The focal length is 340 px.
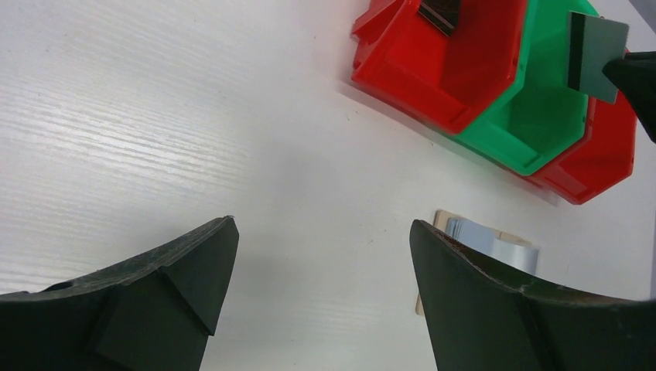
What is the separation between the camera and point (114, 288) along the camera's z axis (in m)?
0.070

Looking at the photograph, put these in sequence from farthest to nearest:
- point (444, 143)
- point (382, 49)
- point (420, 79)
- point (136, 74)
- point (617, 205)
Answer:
1. point (617, 205)
2. point (444, 143)
3. point (420, 79)
4. point (382, 49)
5. point (136, 74)

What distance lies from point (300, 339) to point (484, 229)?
0.747 feet

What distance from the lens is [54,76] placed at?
7.35 inches

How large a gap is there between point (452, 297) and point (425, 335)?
263 mm

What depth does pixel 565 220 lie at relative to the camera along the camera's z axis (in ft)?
1.518

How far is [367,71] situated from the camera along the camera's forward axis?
25.7 cm

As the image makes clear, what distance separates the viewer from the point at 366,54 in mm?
259

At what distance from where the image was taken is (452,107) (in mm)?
291

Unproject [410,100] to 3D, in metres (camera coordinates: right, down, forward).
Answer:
(0.065, -0.075, 0.282)

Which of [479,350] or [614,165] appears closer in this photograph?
[479,350]

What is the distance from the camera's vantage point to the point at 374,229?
298mm

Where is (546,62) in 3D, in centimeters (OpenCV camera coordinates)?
(24.8, -14.8, 38.5)

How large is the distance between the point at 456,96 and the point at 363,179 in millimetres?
121

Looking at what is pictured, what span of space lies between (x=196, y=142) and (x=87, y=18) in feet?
0.301

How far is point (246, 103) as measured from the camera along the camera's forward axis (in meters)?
0.241

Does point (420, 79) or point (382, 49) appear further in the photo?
point (420, 79)

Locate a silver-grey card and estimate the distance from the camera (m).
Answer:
[599, 55], 0.290 m
